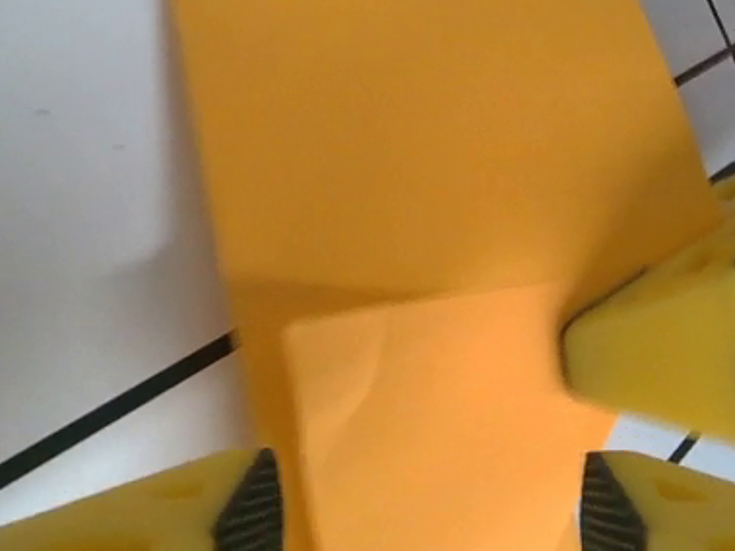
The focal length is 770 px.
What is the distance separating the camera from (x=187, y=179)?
0.540ft

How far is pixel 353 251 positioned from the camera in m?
0.153

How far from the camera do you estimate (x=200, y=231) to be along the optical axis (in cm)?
16.5

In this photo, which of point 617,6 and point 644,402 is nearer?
point 644,402

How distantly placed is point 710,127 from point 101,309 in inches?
8.91

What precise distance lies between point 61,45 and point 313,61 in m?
0.050

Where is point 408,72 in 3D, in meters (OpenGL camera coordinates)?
(0.009, 0.043, -0.159)

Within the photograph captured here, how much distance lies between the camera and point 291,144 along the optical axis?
0.158 m

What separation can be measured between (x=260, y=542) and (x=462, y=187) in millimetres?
86

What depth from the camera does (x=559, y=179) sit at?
15.2 centimetres

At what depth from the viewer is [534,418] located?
5.83 inches

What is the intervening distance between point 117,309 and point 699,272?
0.360ft

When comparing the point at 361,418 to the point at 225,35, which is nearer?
the point at 361,418

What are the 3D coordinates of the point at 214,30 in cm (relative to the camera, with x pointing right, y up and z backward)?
(-3.3, 5.3, -16.5)

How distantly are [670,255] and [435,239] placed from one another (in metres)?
0.047

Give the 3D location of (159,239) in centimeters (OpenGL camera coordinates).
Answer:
(-4.2, 0.8, -16.0)

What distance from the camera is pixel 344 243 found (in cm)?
15.3

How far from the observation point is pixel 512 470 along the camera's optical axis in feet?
0.483

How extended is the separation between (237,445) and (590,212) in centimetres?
8.6

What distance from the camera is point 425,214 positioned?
0.501ft
